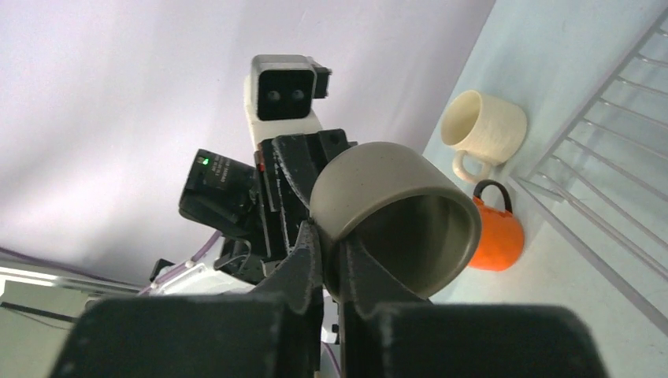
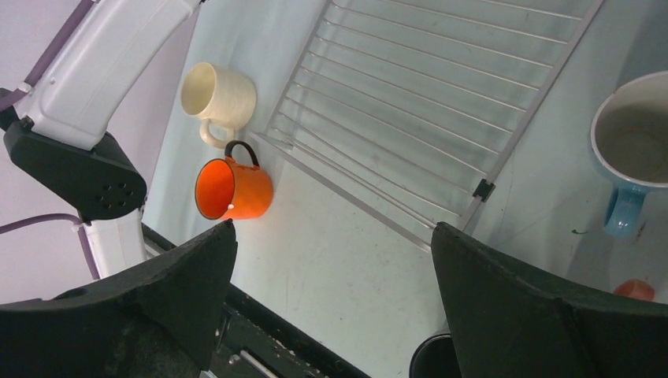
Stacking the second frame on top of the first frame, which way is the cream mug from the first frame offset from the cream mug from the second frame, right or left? right
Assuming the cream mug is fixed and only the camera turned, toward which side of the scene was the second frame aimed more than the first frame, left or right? right
